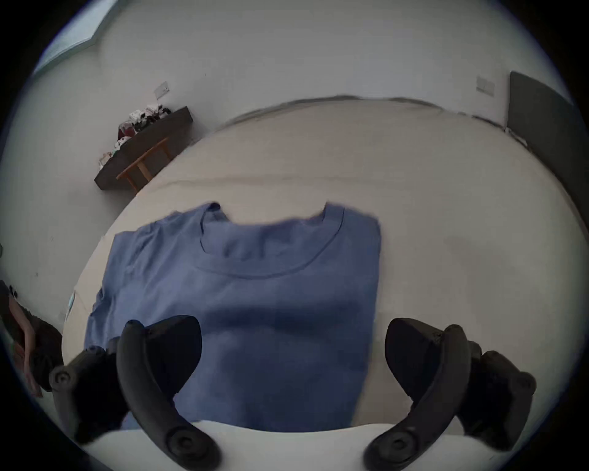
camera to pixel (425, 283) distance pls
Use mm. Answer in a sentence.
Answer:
The estimated depth of pixel (425, 283) from the camera is 112 millimeters.
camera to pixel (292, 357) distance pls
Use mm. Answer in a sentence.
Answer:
The estimated depth of pixel (292, 357) from the camera is 102 millimeters.
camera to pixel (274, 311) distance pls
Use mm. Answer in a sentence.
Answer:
The estimated depth of pixel (274, 311) from the camera is 125 millimeters.
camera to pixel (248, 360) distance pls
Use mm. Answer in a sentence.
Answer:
The estimated depth of pixel (248, 360) from the camera is 105 millimeters.
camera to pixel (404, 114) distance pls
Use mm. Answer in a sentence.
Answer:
The estimated depth of pixel (404, 114) from the camera is 419 millimeters.
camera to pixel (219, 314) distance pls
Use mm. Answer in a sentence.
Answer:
The estimated depth of pixel (219, 314) from the camera is 130 millimeters.
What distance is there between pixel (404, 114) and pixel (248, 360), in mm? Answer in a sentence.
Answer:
The distance from pixel (404, 114) to pixel (248, 360) is 719 millimeters.
